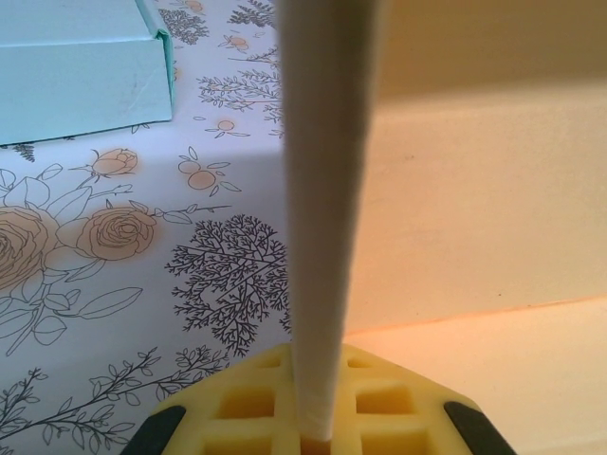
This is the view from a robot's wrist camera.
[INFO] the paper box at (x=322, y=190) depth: 4.0 centimetres
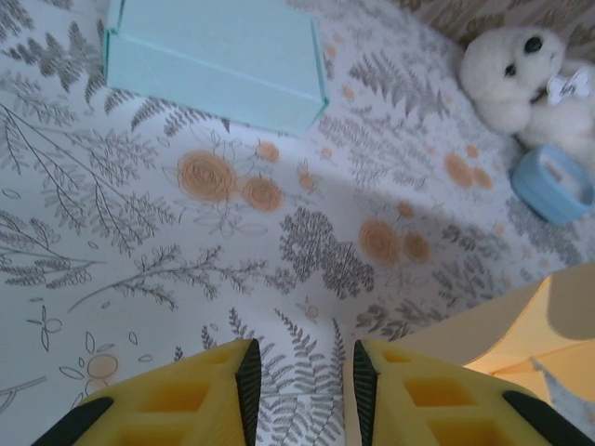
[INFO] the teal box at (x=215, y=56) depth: 24.0 centimetres
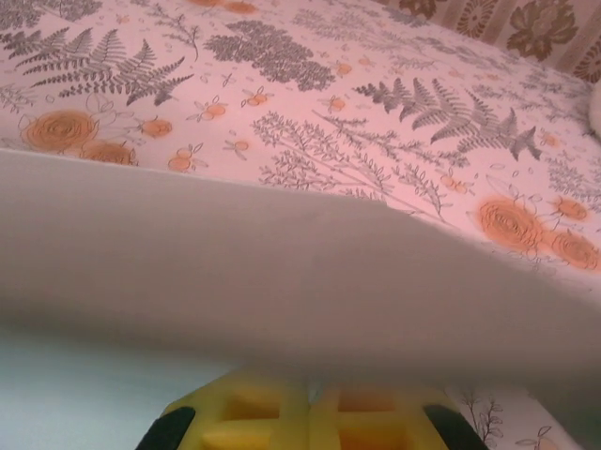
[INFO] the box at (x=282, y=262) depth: 19.1 centimetres
